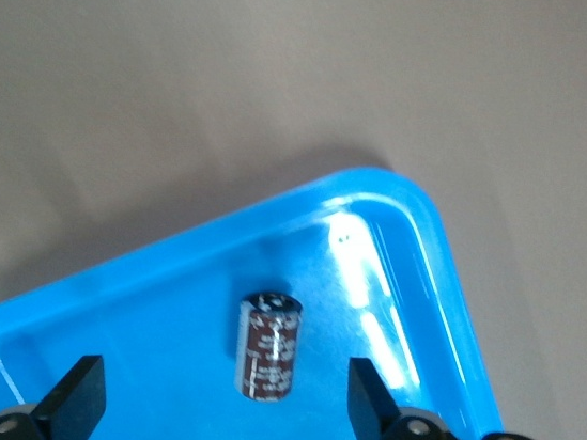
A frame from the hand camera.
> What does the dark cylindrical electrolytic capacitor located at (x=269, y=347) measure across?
around 3 centimeters
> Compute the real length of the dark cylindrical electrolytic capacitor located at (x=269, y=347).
around 5 centimeters
